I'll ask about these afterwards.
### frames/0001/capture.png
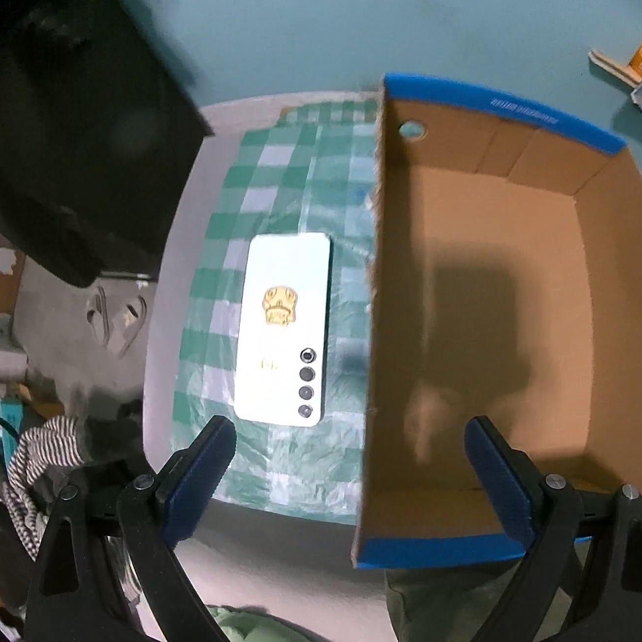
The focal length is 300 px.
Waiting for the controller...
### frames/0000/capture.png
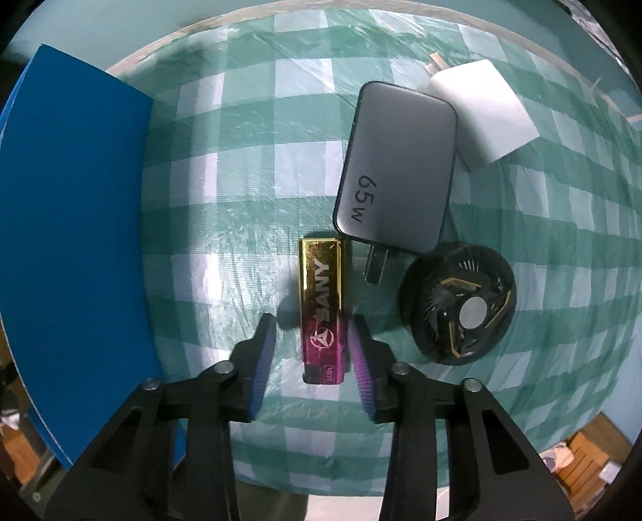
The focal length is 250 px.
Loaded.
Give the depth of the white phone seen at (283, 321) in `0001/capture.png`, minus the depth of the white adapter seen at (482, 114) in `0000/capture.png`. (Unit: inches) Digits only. 6.7
